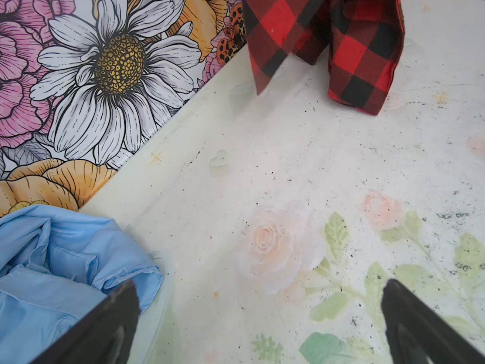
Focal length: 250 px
(1) Say whether the arm needs to shift left or right to align with the blue garment at (11, 306).
Solution: left
(2) Quick one: in the hand's frame, is the blue garment at (11, 306) up or down from the tool line, and how far (centimeters)?
Solution: 17.8cm down
(3) Approach-axis distance from fingertips to the blue garment at (11, 306), please. In centimeters, please.
Solution: 12.0cm
